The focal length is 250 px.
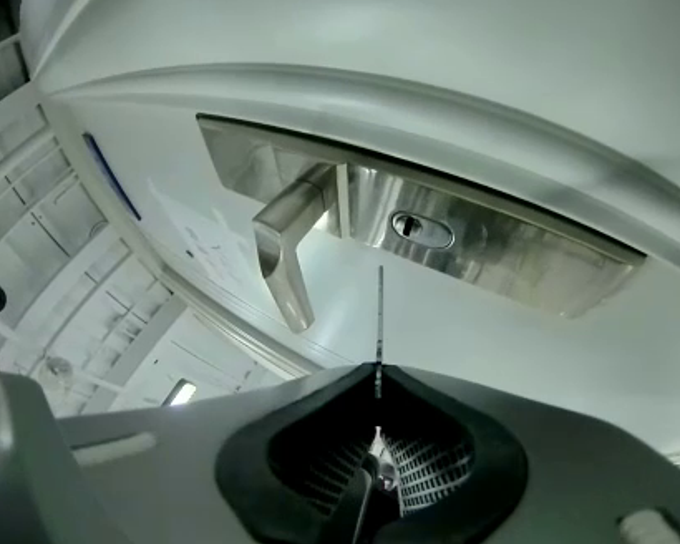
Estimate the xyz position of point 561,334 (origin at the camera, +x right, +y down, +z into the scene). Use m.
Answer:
(0.166, 0.052, 0.146)

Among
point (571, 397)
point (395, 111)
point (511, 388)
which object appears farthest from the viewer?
point (511, 388)

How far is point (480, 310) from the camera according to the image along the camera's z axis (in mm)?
178

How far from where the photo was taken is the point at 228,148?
0.184 m

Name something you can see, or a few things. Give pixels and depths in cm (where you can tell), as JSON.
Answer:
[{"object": "steel lock plate", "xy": [539, 261], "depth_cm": 10.7}, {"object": "key", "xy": [380, 314]}, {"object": "lever handle", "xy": [286, 251], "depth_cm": 14.5}, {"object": "keyhole", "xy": [423, 231], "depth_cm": 13.6}]

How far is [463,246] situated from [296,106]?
0.110m

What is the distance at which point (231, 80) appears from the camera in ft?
0.310

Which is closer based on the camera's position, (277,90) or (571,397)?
(277,90)

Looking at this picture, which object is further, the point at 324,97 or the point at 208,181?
the point at 208,181

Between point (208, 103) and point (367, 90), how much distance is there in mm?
104

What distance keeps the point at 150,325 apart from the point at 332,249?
6.836 feet

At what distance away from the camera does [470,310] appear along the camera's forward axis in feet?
0.606

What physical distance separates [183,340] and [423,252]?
232.0 centimetres

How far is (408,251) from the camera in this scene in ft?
0.512

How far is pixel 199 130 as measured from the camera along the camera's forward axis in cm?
19.0

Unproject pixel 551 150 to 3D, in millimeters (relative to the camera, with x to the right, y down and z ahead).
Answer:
(60, -35, 51)

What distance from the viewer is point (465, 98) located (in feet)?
0.179

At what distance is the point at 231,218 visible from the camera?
298 mm
